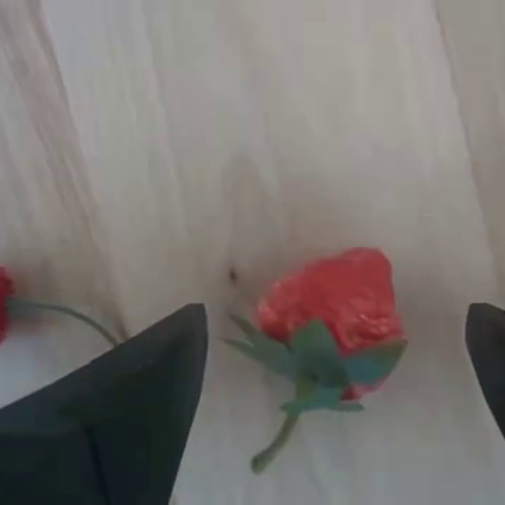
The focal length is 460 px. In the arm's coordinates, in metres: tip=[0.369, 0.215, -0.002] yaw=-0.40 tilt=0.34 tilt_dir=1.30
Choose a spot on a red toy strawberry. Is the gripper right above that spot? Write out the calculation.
Red toy strawberry: at (326, 321)
Spot straight below the gripper: (349, 330)
Offset right in the picture ≈ -0.005 m
Offset up in the picture ≈ 0.005 m
Picture right, in the arm's axes = (cos(yaw), sin(yaw)) = (cos(-0.40), sin(-0.40)) = (0.921, -0.389)
Picture up, in the arm's axes = (-sin(yaw), cos(yaw)) = (0.389, 0.921)
Move = offset right · picture right + offset up · picture up = -0.005 · (0.921, -0.389) + 0.005 · (0.389, 0.921) = (-0.003, 0.007) m
Target = tip + move = (0.369, 0.215) + (-0.003, 0.007) = (0.366, 0.222) m
Length of the move = √((-0.003)² + 0.007²) = 0.008 m
Lined up (within 0.02 m)? 0.008 < 0.02, so yes
